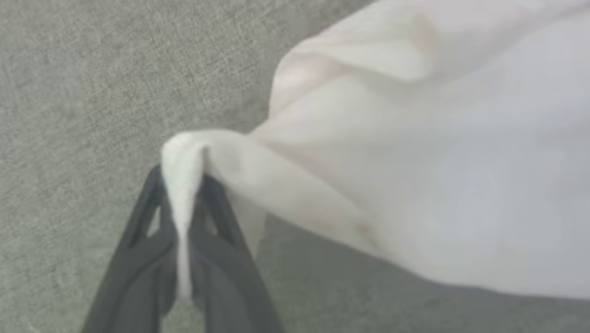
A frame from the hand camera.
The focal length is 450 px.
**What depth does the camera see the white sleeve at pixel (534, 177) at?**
100 millimeters.

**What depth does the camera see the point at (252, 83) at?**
129 millimeters.

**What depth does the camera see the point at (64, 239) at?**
132 millimeters.

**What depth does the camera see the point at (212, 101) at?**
130 millimeters.

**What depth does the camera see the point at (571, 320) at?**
112 millimeters.

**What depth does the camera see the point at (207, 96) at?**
131 millimeters.

